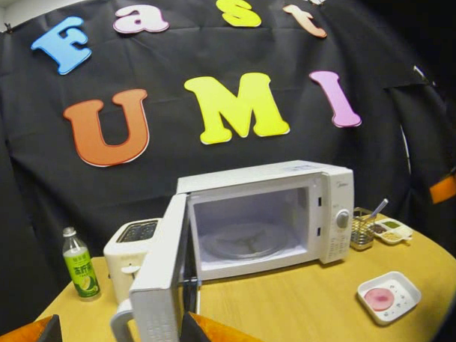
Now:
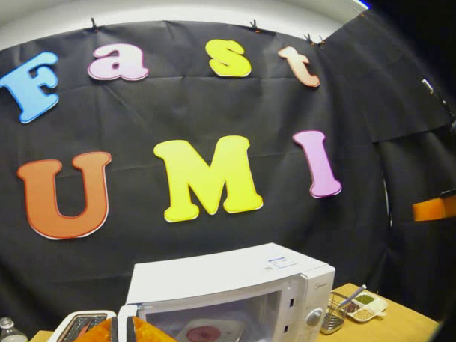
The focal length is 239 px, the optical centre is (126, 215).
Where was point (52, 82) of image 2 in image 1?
[83, 39]
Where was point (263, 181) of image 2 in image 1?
[287, 110]
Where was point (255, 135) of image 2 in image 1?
[274, 73]
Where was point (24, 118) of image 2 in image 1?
[62, 70]
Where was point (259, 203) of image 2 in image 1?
[286, 129]
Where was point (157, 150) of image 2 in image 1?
[187, 85]
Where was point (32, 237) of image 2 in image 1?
[82, 168]
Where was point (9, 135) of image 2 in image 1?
[50, 86]
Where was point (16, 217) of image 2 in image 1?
[66, 152]
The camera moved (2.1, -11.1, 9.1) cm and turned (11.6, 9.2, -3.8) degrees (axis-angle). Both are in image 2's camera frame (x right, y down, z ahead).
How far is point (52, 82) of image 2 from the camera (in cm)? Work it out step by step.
In image 1: (83, 39)
Lens distortion: too large to triangulate
Depth ~ 69.9 cm
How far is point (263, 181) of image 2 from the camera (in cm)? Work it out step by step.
In image 1: (287, 110)
Lens distortion: too large to triangulate
Depth ~ 70.4 cm
